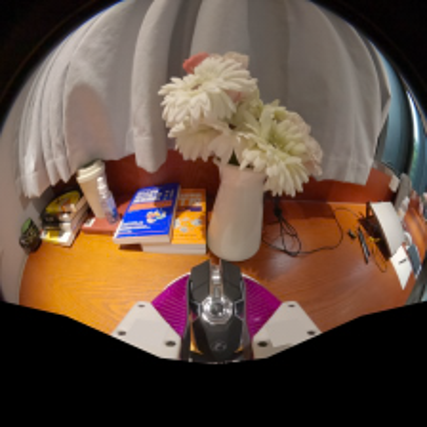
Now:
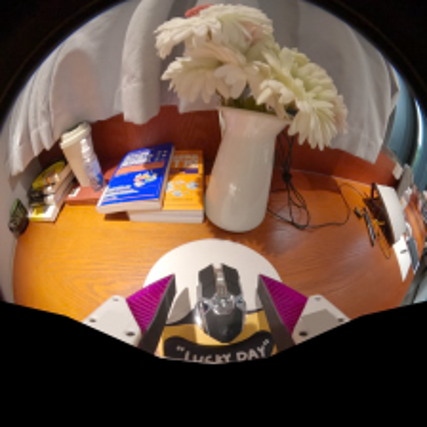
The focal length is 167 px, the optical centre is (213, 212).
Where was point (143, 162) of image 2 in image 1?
[153, 201]
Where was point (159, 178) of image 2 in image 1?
[168, 216]
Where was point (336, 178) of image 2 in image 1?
[331, 203]
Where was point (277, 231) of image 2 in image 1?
[270, 259]
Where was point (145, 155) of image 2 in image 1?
[155, 193]
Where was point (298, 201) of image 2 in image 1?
[289, 230]
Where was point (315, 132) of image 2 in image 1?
[285, 185]
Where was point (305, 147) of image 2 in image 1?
hidden
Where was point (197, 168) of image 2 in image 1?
[200, 206]
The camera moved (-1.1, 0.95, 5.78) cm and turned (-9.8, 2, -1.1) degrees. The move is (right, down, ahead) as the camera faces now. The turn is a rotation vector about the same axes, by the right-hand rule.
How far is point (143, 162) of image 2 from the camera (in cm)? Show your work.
Same point in image 1: (153, 201)
Lens distortion: too large to triangulate
Depth by eye ≈ 35.9 cm
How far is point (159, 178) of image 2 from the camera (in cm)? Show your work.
Same point in image 1: (168, 216)
Lens distortion: small
Corrected for the turn = (168, 216) rotated by (9.8, -2, 1.1) degrees = (161, 186)
Parallax in y = 186 - 178 = 8 px, too small to triangulate
Depth by eye ≈ 31.4 cm
